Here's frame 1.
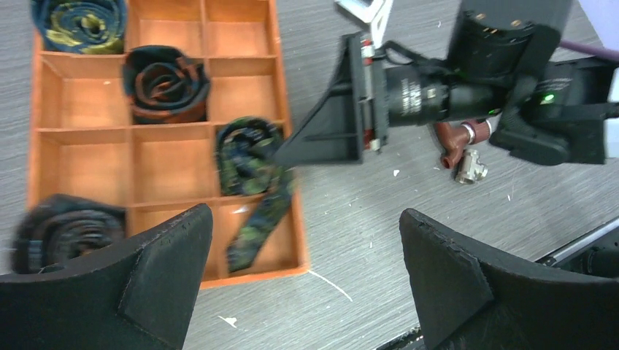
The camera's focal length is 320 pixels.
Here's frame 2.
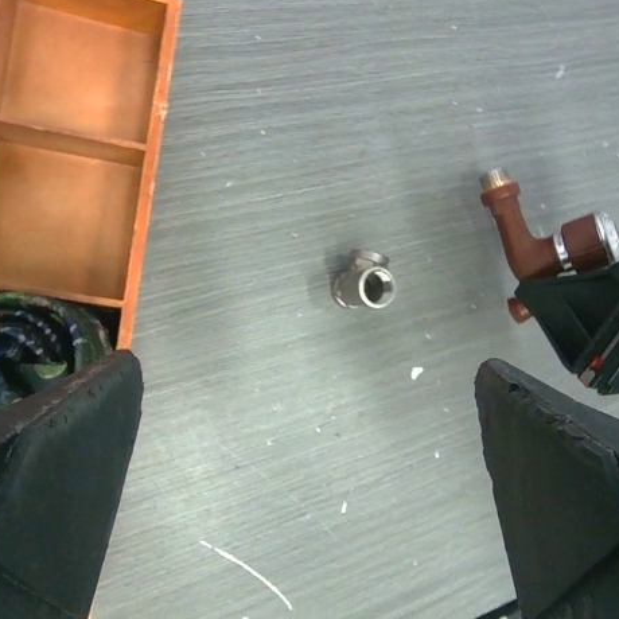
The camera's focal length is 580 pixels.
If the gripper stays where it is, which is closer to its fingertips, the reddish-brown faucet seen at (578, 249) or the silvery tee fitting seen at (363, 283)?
The silvery tee fitting.
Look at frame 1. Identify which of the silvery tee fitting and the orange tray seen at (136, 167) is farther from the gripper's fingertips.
The silvery tee fitting.
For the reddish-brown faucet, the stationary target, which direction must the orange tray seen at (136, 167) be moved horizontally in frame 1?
Right.
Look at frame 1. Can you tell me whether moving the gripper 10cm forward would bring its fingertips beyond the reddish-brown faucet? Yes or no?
No.
